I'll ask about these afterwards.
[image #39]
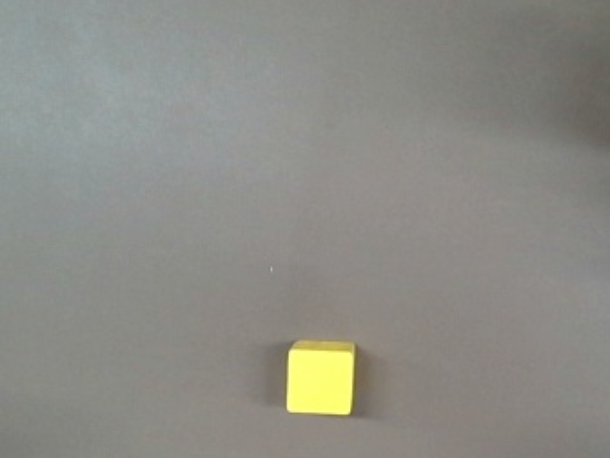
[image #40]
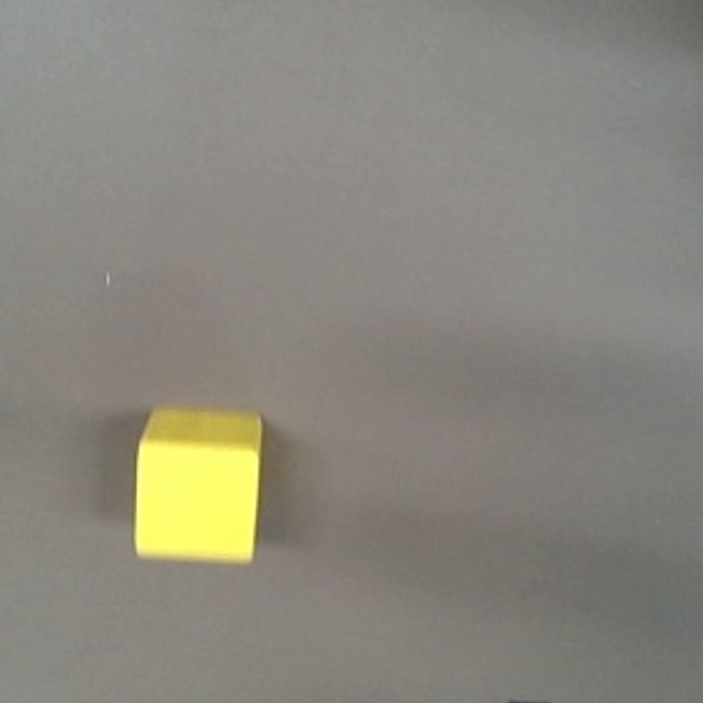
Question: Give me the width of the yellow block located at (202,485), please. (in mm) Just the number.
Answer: 51

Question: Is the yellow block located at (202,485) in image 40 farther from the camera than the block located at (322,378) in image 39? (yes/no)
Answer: No

